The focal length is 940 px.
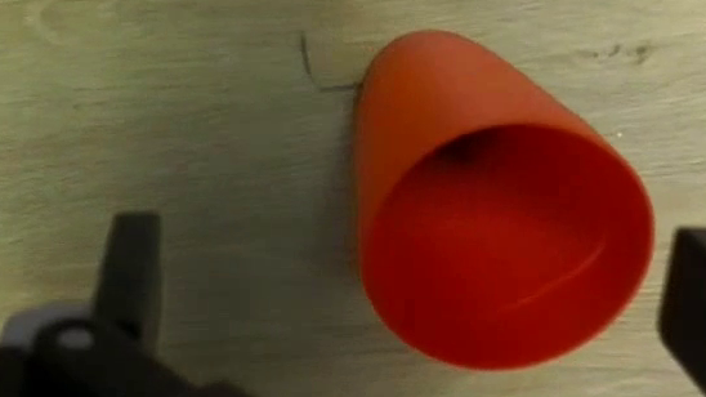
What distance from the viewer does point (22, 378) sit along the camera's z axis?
4.34 inches

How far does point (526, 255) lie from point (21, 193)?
216 mm

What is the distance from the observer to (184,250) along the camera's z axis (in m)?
0.419

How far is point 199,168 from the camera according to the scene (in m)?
0.402

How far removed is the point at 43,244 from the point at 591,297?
9.36 inches

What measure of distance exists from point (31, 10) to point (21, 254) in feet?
0.375

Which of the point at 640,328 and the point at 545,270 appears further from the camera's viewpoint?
the point at 640,328

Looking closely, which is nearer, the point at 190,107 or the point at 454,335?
the point at 454,335

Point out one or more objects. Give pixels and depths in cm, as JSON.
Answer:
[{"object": "cup", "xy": [479, 242], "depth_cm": 34.9}]

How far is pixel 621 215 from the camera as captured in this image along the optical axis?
0.298 m

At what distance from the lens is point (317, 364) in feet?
1.474

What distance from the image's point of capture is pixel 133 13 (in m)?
0.371

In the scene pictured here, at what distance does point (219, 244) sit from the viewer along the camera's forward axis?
1.375 ft

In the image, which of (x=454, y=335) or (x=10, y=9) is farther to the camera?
(x=10, y=9)

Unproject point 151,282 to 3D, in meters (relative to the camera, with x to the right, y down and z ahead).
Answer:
(-0.030, 0.013, 0.138)

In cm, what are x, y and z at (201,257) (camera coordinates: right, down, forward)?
(-6.8, 2.6, 42.1)

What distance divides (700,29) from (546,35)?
0.194 ft

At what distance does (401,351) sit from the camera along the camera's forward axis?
1.473ft
